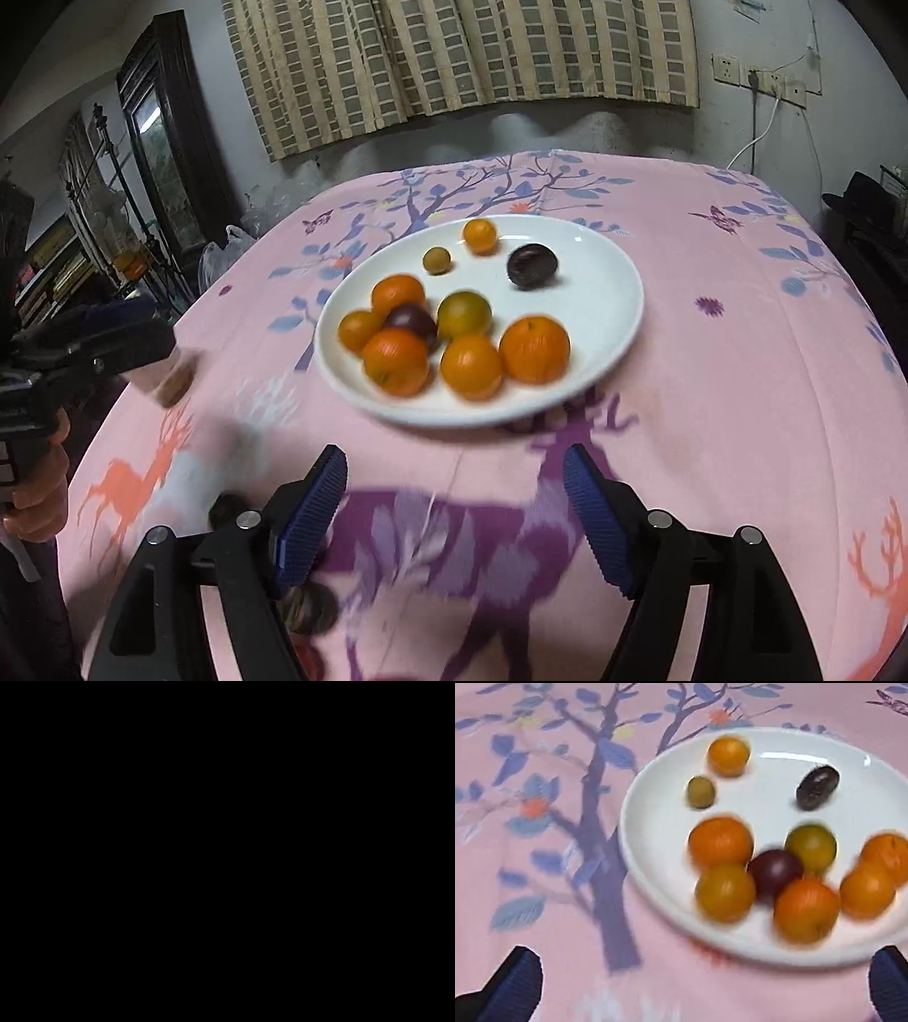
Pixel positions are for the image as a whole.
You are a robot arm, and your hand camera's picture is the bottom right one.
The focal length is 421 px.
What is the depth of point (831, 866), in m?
0.288
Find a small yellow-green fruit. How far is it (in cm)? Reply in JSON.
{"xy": [702, 792], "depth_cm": 34.1}
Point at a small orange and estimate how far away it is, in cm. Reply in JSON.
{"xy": [727, 754], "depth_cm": 36.4}
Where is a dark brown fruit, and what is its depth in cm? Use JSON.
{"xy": [817, 789], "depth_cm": 33.7}
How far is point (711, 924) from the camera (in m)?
0.261
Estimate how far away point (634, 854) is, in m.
0.279
